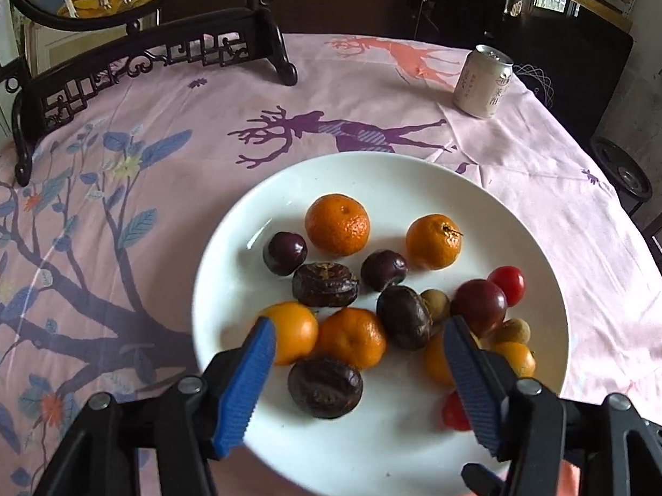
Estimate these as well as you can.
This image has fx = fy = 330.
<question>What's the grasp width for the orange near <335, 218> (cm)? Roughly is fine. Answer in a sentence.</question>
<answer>To grasp the orange near <335, 218>, the gripper must open about 5 centimetres.</answer>
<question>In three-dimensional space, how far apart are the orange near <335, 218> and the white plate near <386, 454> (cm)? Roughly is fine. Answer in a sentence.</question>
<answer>The vector from the orange near <335, 218> to the white plate near <386, 454> has a length of 15 centimetres.</answer>
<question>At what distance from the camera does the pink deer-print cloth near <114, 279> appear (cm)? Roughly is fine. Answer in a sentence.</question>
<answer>The pink deer-print cloth near <114, 279> lies at roughly 20 centimetres from the camera.</answer>
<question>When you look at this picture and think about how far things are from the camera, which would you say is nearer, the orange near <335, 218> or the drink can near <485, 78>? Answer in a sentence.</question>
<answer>Weighing the orange near <335, 218> against the drink can near <485, 78> for camera distance, the nearer is the orange.</answer>
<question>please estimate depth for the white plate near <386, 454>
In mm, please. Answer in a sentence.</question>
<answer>The z-distance from the camera to the white plate near <386, 454> is 163 millimetres.</answer>
